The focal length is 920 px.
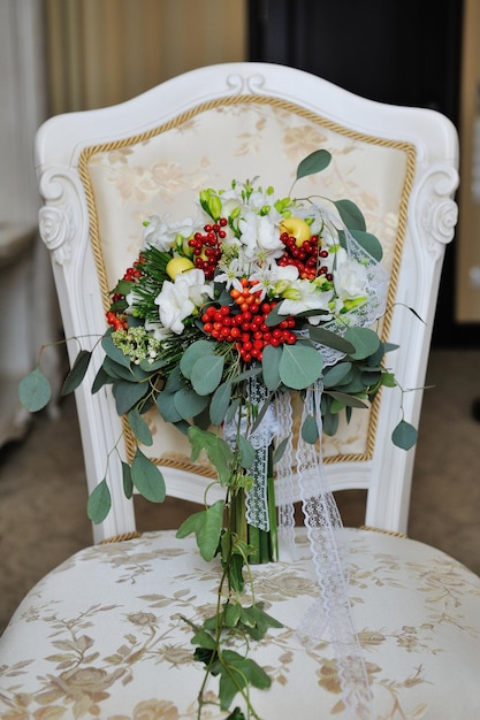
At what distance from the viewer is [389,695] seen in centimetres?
87

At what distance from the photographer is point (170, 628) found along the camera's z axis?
0.95 metres

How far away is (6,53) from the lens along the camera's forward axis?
10.8 feet

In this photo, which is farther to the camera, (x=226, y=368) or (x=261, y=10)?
(x=261, y=10)

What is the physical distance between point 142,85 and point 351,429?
3.29m

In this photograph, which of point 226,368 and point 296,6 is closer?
point 226,368

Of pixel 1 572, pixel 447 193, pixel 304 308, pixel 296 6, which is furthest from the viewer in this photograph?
pixel 296 6

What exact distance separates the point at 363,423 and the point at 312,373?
14.5 inches

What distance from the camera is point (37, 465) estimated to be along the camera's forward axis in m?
3.01

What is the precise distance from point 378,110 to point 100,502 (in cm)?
64

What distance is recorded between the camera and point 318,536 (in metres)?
1.04

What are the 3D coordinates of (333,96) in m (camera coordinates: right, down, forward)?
(0.13, -0.36, 1.26)

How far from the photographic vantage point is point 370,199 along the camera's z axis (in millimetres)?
1263

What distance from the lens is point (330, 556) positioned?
3.39ft

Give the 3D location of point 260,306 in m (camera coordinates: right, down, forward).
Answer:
(0.02, -0.06, 0.97)

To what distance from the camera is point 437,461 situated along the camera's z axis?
3020 mm

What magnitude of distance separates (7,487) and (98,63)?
2131mm

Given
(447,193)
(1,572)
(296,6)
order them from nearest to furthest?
(447,193)
(1,572)
(296,6)

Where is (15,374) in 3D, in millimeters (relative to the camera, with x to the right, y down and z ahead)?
(-872, 56, 3588)

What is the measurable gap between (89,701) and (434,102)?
424 cm

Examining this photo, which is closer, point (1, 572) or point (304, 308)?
point (304, 308)

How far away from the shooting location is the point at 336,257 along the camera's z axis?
3.27 feet

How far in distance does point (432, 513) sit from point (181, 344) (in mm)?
1704
